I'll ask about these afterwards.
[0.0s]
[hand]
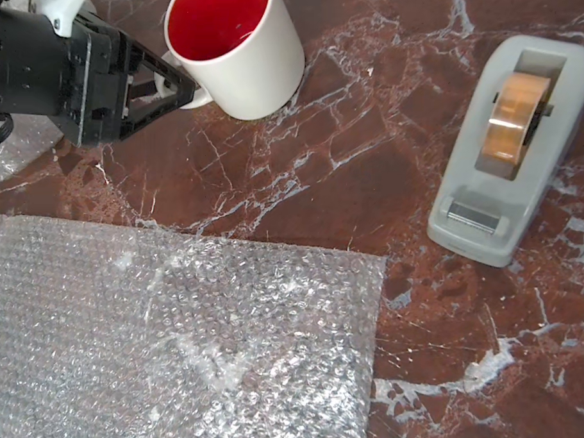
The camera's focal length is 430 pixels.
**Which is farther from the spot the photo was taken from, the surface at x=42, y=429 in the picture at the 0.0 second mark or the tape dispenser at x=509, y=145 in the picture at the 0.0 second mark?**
surface at x=42, y=429 in the picture at the 0.0 second mark

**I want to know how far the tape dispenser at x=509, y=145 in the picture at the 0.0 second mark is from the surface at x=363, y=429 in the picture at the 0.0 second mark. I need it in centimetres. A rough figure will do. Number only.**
18

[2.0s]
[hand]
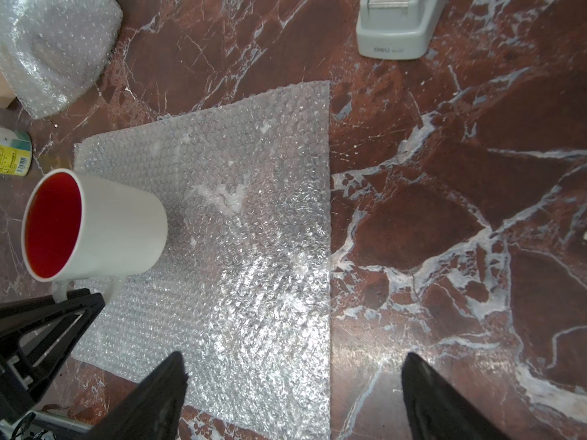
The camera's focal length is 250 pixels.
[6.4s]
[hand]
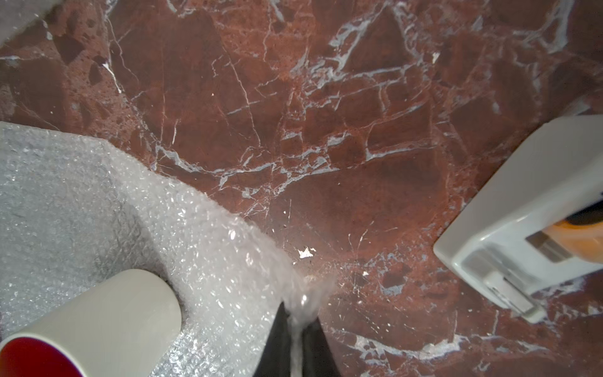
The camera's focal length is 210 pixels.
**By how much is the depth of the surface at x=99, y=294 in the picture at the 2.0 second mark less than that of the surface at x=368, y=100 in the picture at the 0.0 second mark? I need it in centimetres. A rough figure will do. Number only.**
11

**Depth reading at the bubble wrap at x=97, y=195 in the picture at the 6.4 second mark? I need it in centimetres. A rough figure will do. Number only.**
21

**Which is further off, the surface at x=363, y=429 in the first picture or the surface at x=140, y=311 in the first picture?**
surface at x=140, y=311 in the first picture

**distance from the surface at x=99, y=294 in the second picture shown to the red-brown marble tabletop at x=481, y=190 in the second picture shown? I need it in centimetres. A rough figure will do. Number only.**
33

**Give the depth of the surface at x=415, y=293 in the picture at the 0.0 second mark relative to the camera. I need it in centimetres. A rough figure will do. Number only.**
29

